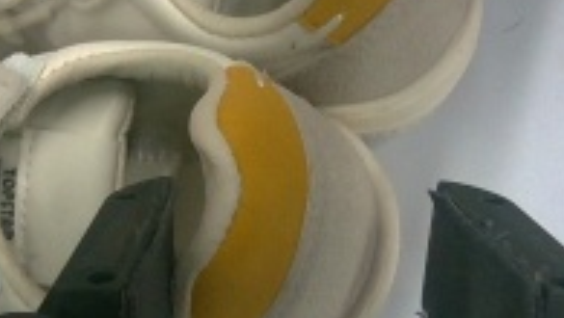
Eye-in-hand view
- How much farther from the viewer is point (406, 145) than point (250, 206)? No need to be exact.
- The gap is 0.08 m.
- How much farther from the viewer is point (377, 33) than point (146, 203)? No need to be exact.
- The gap is 0.03 m.
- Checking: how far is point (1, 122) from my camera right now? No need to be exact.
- 0.11 m.
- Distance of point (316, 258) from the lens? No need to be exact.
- It's 0.11 m away.
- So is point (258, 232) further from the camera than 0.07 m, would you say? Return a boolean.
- True
